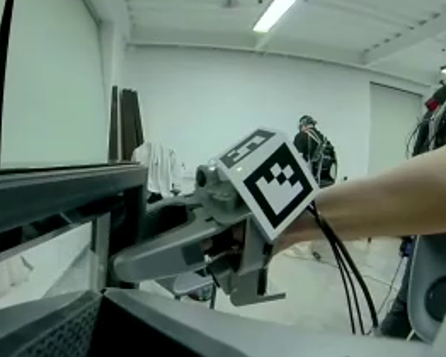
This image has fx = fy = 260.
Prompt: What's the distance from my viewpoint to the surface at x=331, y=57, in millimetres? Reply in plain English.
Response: The z-distance from the camera to the surface at x=331, y=57 is 4161 millimetres.

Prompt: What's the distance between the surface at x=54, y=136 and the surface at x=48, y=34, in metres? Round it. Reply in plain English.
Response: The estimated distance from the surface at x=48, y=34 to the surface at x=54, y=136 is 0.79 metres.

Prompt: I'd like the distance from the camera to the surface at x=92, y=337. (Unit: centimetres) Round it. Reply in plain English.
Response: In camera coordinates, the surface at x=92, y=337 has a depth of 9 centimetres.

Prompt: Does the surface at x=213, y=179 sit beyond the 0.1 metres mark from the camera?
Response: yes

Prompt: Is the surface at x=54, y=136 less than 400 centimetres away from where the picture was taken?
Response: yes

